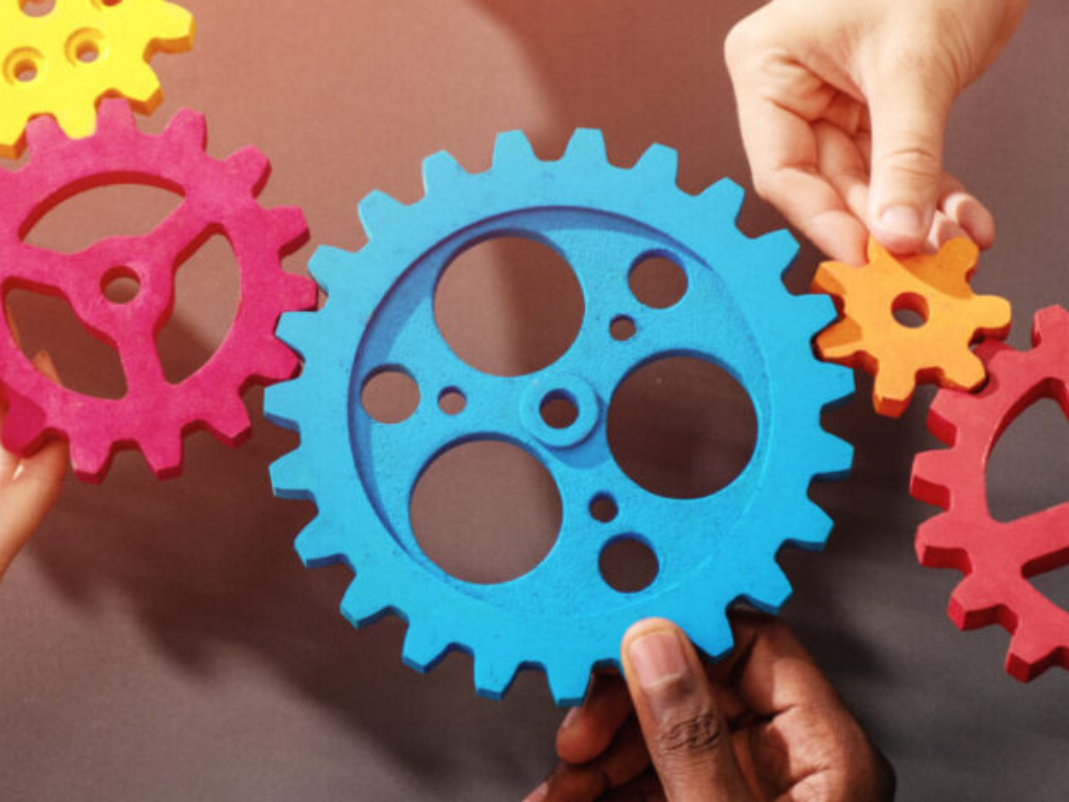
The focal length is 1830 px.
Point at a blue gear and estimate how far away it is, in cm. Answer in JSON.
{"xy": [586, 382], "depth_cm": 51.2}
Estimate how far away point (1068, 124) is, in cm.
59.7
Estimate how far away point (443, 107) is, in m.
0.608
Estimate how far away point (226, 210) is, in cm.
52.1
